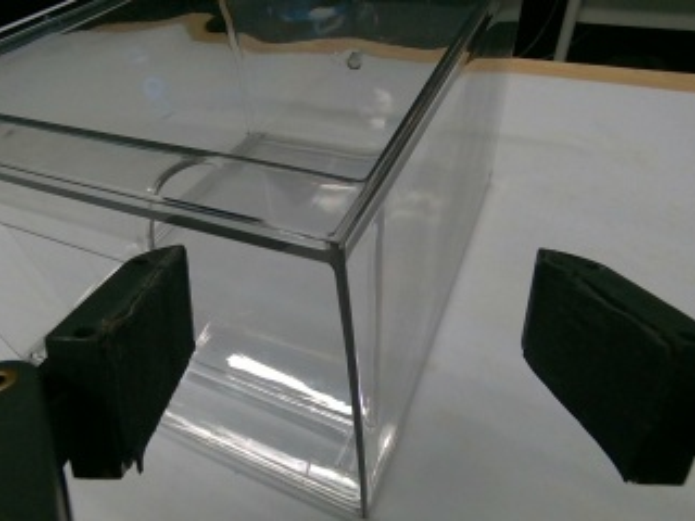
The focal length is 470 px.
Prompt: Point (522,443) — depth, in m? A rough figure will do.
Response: about 0.16 m

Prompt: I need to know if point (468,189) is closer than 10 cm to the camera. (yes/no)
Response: no

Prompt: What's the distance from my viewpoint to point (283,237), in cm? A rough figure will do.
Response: about 7 cm

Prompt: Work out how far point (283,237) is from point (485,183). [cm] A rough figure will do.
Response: about 19 cm

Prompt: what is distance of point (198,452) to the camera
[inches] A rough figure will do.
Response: about 6 in

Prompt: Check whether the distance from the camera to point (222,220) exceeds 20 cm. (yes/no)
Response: no

